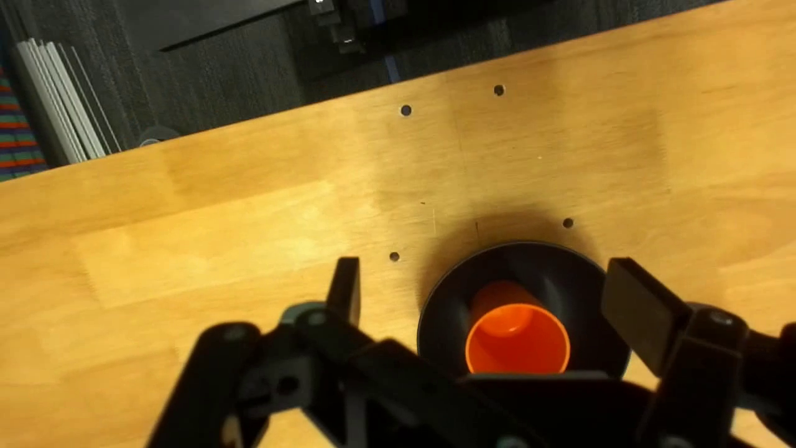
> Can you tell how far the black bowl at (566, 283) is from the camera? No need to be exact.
Around 40 cm.
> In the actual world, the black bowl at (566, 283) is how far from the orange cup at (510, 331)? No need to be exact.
About 7 cm.
